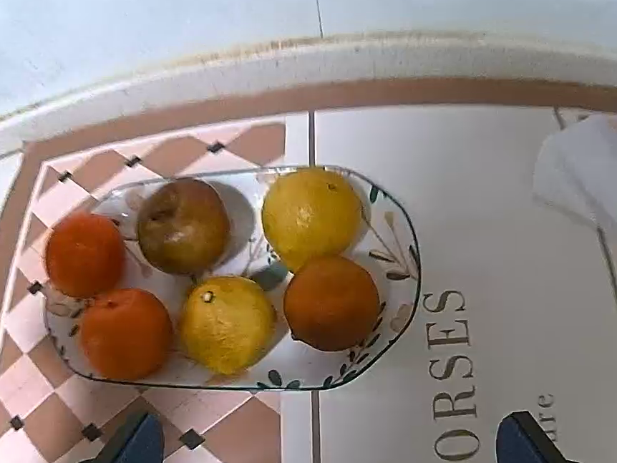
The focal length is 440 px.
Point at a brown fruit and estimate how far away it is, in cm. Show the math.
Pixel: (333, 295)
Endpoints: (289, 283), (374, 323)
Apparent size = sqrt((374 - 289)^2 + (323 - 283)^2) = 94 px
Physical size: about 5.2 cm
Distance from the camera = focal length * physical size / apparent size = 440 * 5.2 / 94 = 24.3 cm
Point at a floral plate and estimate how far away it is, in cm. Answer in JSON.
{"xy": [385, 247], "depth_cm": 29.4}
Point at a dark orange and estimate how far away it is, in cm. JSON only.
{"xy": [86, 247], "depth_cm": 27.2}
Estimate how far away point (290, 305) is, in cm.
24.3
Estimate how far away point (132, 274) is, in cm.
31.5
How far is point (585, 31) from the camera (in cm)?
30.7
